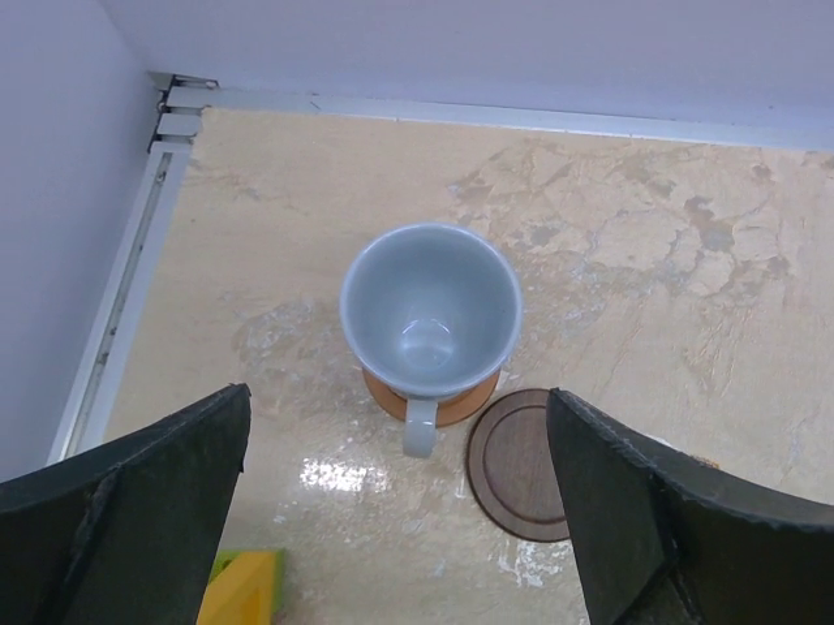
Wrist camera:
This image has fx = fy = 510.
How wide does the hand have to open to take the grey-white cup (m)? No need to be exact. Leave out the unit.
0.08
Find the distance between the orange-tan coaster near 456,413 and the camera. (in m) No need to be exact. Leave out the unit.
0.32
